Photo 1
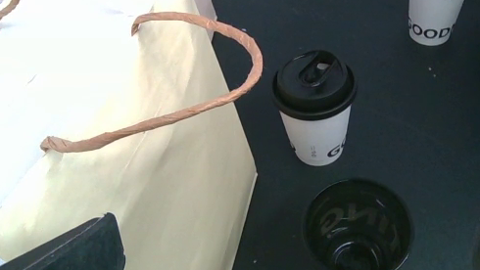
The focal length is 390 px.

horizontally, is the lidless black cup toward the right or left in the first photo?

right

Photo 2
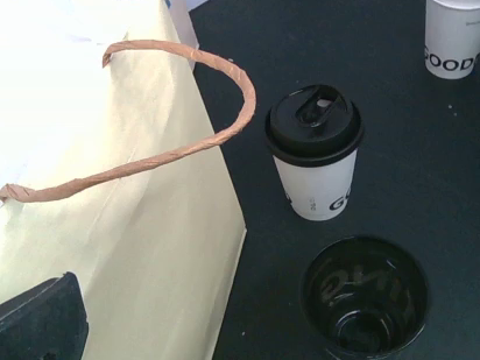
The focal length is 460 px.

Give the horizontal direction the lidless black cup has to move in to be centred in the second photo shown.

left

